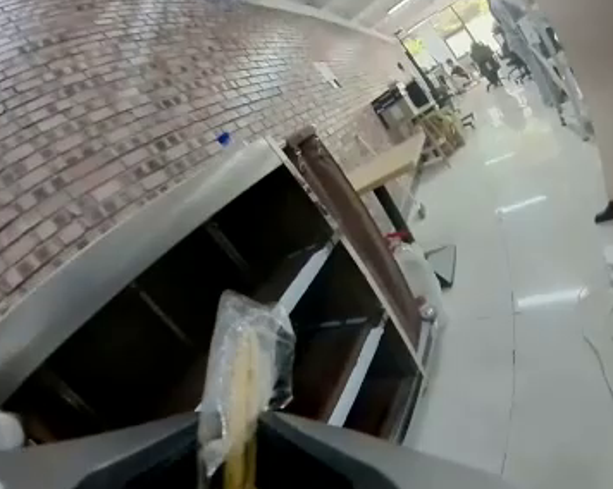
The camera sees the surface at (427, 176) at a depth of 3.242 m.
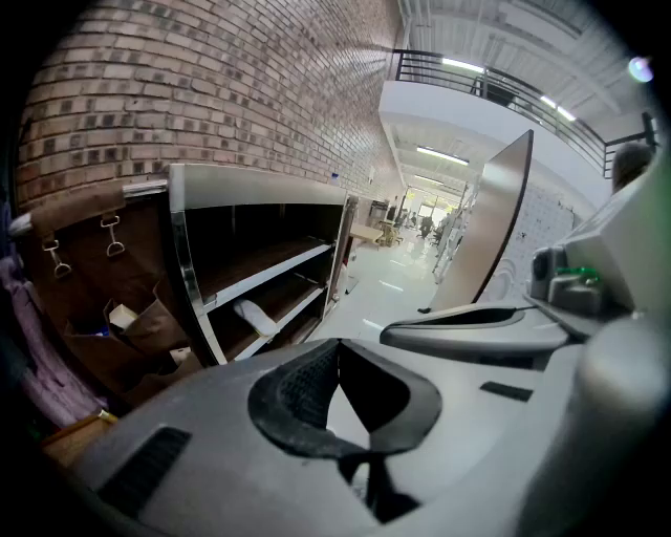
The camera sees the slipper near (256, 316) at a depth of 0.662 m.
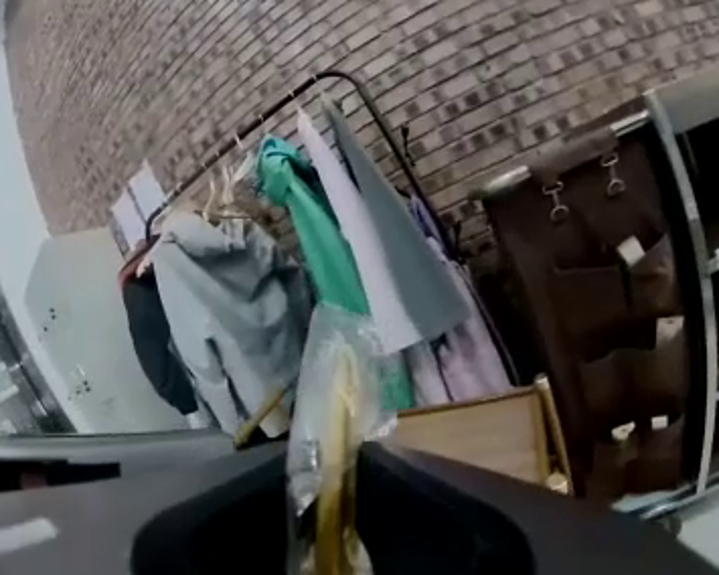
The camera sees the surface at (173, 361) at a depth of 0.931 m.
